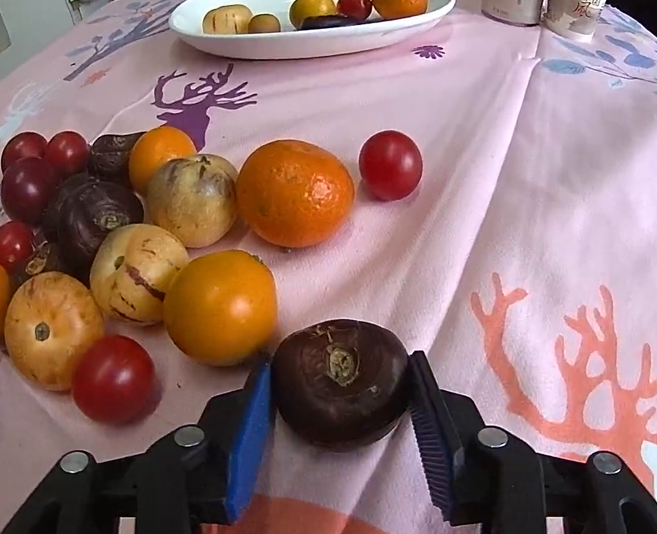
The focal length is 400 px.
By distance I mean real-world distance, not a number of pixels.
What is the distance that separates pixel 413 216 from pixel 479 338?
2.41 inches

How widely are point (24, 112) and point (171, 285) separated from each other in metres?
0.350

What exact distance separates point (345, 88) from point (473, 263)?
0.493ft

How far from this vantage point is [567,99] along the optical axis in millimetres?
216

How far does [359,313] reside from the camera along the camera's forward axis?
0.139 metres

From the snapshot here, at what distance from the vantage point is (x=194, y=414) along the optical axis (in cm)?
12.2

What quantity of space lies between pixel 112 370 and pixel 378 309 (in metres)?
0.094

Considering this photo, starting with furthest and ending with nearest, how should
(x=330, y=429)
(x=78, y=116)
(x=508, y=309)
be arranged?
(x=78, y=116) → (x=508, y=309) → (x=330, y=429)

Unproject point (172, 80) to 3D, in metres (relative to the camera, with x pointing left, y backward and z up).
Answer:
(0.123, -0.267, 0.145)

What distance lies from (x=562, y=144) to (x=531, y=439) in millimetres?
161

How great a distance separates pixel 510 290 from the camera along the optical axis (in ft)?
0.449

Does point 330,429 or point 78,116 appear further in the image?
point 78,116

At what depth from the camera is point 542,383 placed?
117 mm

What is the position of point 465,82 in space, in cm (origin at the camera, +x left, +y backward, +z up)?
(-9.0, -23.3, 12.3)

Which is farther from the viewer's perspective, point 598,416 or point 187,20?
point 187,20

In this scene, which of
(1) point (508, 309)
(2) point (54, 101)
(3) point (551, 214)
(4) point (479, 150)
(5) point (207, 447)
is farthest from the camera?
(2) point (54, 101)

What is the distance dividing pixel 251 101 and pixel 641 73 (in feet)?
1.084

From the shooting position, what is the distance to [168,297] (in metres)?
0.117

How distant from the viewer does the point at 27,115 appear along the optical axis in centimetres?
28.5

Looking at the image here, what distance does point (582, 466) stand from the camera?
0.067 metres

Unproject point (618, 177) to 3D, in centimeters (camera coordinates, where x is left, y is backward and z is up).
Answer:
(-15.1, -16.3, 4.7)

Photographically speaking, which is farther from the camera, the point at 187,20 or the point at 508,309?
the point at 187,20

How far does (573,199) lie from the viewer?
159mm
